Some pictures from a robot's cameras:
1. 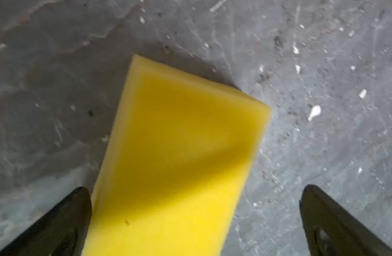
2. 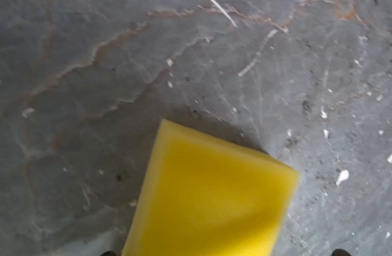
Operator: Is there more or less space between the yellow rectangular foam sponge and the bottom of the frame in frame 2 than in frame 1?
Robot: Less.
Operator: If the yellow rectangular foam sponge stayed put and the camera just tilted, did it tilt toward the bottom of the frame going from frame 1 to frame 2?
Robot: No.
